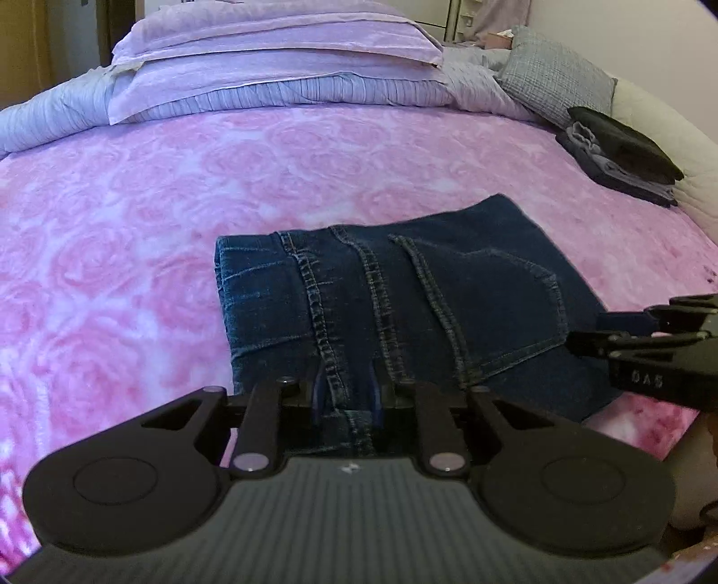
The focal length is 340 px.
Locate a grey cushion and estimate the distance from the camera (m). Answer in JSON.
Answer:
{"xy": [557, 77], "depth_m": 0.696}

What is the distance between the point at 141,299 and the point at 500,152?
2.047ft

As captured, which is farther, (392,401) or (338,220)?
(338,220)

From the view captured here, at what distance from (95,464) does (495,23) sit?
2.015 meters

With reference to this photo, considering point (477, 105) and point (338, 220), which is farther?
point (477, 105)

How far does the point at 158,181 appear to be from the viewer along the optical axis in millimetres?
395

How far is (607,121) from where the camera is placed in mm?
588

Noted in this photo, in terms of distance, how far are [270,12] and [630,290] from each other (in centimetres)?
77.7

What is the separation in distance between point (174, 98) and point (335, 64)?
1.116 ft

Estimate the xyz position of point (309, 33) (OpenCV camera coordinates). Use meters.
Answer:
(-0.081, -0.515, 0.543)

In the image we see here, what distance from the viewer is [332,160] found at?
45.8 centimetres

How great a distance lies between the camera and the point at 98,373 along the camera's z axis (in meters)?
0.190

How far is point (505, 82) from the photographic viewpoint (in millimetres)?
732

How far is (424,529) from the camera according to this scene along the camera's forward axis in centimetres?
4.4

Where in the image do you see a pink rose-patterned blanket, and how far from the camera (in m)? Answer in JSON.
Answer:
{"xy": [135, 225], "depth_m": 0.321}

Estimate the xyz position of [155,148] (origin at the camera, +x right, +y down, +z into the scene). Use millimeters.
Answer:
(-333, -239, 479)

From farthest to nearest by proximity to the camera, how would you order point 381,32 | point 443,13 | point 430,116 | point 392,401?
point 443,13
point 430,116
point 381,32
point 392,401

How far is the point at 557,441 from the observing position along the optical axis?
0.060 m

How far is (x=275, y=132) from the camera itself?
0.525 metres
